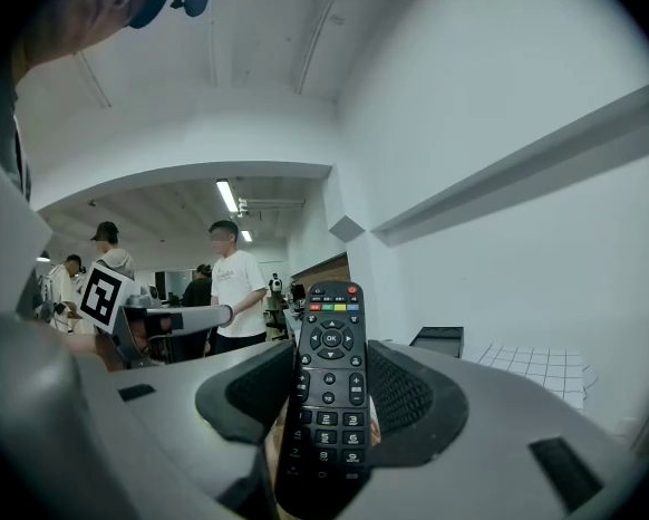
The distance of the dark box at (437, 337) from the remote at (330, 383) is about 77.9 cm.
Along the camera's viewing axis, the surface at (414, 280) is 109.0 cm out.
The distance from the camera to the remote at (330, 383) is 9.0 cm.
